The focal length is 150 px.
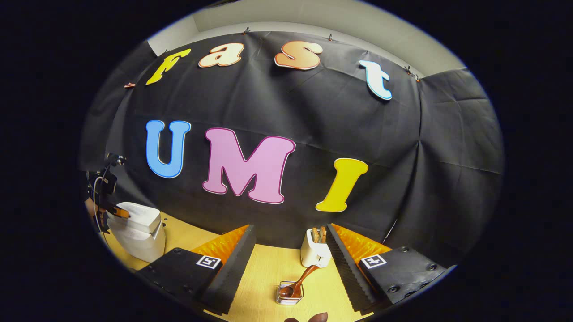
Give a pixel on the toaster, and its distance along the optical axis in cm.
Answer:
(315, 250), 48.6 cm

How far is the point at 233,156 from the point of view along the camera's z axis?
51.5cm

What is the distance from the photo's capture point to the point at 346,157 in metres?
0.563

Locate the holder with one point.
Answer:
(288, 301)

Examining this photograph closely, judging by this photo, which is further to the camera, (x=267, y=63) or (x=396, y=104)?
(x=396, y=104)

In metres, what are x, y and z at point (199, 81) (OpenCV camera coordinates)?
(-0.379, -0.412, 0.433)

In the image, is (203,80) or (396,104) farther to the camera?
(396,104)

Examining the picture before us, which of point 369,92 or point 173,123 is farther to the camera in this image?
point 369,92

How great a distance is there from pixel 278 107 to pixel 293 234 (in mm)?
673

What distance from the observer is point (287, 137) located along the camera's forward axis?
52.9 centimetres

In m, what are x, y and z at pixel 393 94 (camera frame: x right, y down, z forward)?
(0.592, -0.453, 0.548)

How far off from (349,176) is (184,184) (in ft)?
2.436

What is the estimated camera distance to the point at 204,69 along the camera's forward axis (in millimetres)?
419

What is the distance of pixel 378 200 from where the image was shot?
0.602 metres

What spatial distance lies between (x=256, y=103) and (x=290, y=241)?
75.6cm

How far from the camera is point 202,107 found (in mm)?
464

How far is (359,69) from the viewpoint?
52.4cm

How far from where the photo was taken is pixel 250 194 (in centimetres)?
56.4

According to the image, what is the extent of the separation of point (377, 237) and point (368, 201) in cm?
25.3
